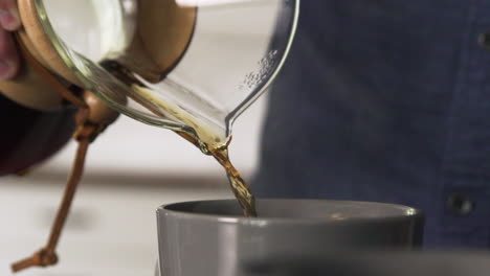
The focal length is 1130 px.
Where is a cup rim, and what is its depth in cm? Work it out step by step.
Position in the image: (271, 220)
Endpoints: (156, 213), (422, 215)
Span in pixels = √((422 - 156)² + (215 - 213)²) = 266 px
Actual span ≈ 8.0 cm
Depth = focal length · actual span / span in pixels = 1130 · 8.0 / 266 = 34.0 cm
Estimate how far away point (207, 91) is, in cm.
42.0
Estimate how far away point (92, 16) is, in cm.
41.2
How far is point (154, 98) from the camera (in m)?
0.41
